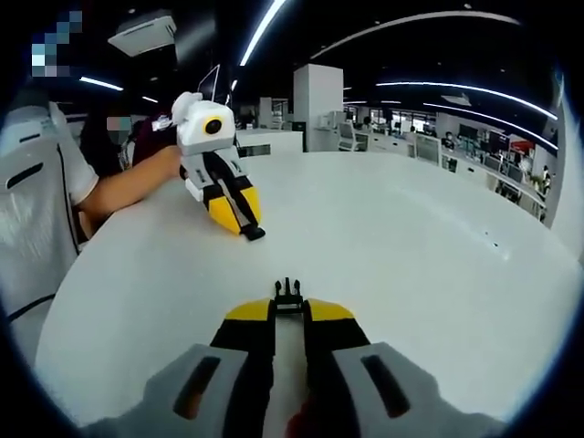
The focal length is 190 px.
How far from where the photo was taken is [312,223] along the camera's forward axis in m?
0.239

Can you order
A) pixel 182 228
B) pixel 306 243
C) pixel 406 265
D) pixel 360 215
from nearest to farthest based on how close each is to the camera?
pixel 406 265
pixel 306 243
pixel 182 228
pixel 360 215

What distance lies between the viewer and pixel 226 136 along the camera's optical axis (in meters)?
0.237

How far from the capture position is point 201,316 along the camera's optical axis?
118 mm

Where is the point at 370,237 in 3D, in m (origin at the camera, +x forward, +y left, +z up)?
(0.207, -0.090, -0.023)

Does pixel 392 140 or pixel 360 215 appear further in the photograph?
pixel 392 140

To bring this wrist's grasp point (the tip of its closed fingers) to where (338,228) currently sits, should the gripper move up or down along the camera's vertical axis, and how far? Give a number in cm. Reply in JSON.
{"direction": "up", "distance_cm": 4.2}

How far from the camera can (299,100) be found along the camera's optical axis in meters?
4.435

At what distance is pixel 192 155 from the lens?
23.2 cm

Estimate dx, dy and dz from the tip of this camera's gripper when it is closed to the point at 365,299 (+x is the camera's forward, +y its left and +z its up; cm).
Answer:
(0.4, -4.6, -0.8)

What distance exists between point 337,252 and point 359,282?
0.144ft

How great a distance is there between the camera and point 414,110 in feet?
12.790

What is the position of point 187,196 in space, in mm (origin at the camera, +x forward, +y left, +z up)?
(331, 199, 40)

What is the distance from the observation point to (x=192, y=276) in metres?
0.154

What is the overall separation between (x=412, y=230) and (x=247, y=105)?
5.708 meters

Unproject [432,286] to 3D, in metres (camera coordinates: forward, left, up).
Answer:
(0.133, -0.129, -0.063)

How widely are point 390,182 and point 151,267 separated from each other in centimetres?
46.1

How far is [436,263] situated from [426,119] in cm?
571.2

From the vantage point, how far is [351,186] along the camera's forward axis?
1.193 ft

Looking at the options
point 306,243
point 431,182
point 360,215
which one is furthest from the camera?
point 431,182

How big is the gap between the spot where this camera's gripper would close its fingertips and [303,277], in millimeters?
30

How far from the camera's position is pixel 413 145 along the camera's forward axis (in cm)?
200.2

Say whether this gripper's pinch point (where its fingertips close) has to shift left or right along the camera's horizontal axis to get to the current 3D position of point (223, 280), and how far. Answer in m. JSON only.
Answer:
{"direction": "left", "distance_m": 0.070}

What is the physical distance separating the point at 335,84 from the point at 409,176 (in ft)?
15.974

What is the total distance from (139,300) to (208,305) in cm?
7.1

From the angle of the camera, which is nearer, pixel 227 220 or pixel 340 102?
pixel 227 220

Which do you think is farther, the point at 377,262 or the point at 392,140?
the point at 392,140
